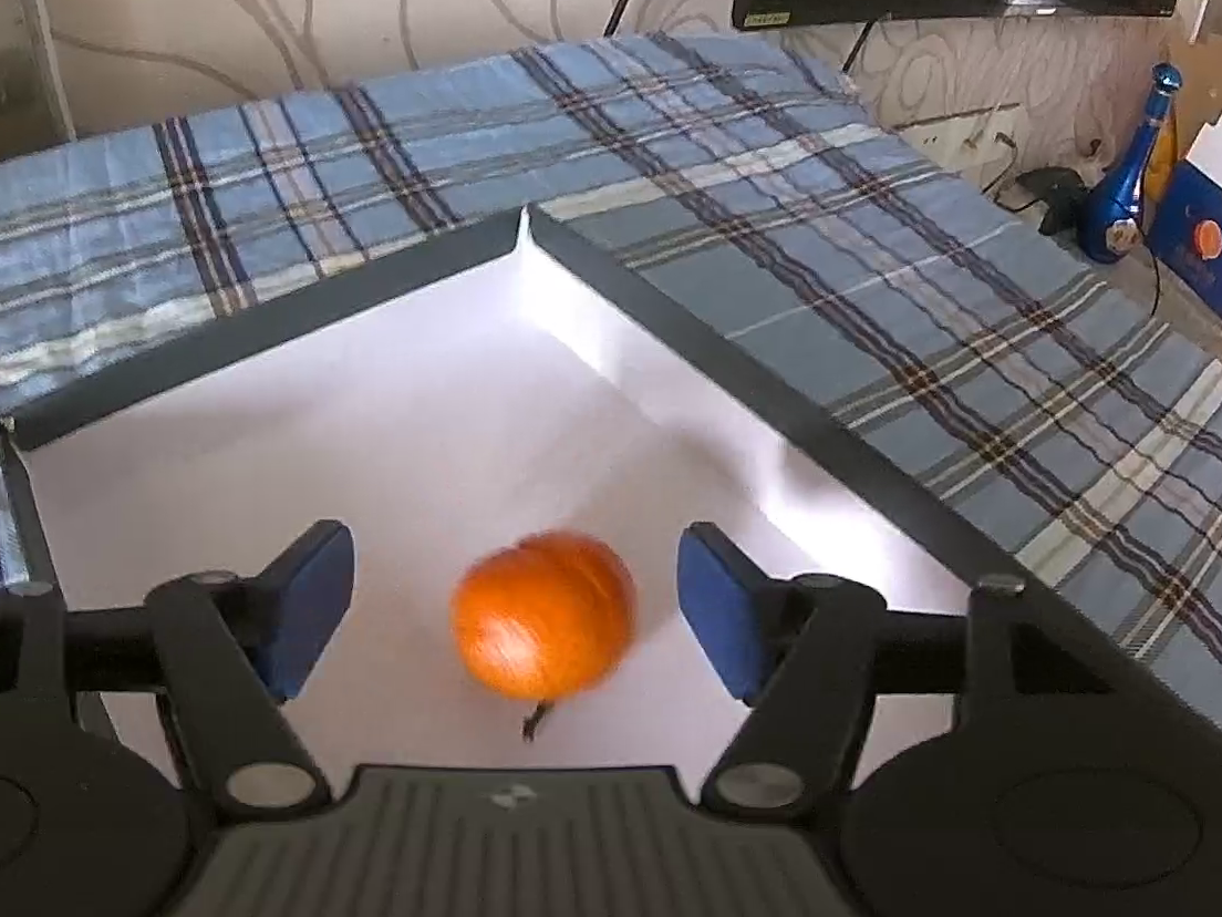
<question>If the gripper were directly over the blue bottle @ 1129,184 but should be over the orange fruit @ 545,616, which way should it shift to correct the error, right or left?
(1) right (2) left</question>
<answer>(2) left</answer>
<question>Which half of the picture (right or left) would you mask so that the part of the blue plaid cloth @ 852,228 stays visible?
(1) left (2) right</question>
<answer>(1) left</answer>
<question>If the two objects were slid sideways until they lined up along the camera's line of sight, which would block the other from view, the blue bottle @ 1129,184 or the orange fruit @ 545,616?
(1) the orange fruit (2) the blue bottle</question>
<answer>(1) the orange fruit</answer>
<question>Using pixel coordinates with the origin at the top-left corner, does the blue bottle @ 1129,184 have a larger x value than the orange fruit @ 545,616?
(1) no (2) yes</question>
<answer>(2) yes</answer>
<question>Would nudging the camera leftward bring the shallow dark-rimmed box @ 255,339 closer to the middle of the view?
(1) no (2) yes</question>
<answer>(2) yes</answer>
